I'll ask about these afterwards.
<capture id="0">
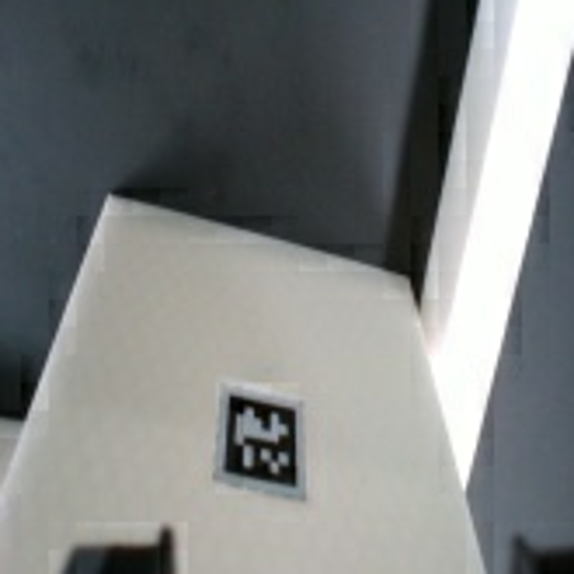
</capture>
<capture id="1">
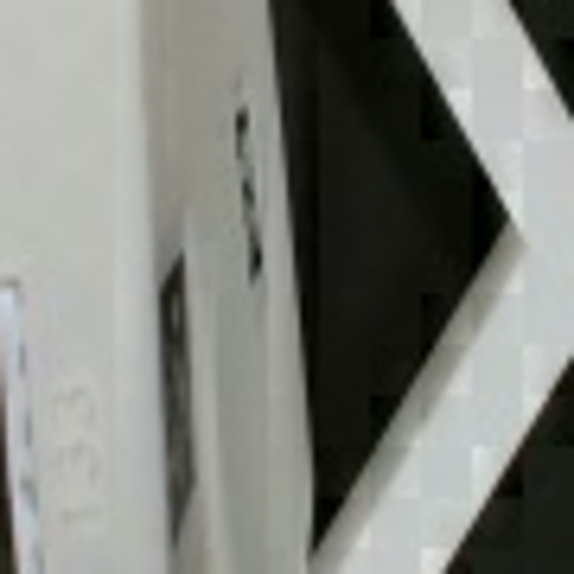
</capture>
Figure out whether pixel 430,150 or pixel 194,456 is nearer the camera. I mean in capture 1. pixel 194,456
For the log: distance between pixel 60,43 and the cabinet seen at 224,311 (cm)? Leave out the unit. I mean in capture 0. 7.9
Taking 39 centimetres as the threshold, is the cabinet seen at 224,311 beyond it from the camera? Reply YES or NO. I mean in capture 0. NO.
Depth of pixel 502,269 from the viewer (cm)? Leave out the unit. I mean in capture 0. 19.2
